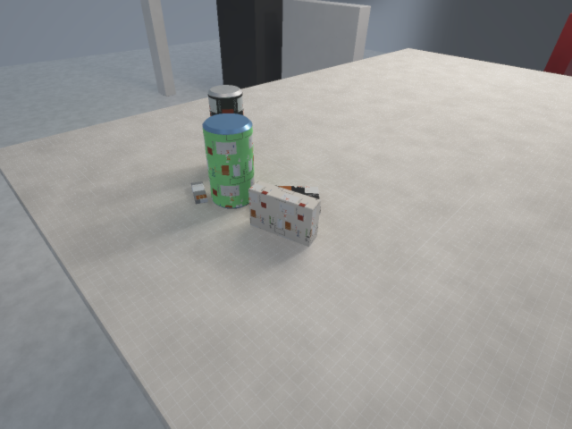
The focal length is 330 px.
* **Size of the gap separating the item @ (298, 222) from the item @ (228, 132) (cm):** 3
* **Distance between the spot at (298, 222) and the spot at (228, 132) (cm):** 14
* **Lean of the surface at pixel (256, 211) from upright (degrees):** 0
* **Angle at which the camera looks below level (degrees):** 37
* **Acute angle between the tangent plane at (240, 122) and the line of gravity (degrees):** 88
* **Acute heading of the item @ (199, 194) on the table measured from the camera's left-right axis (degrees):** 71
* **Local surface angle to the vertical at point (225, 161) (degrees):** 0
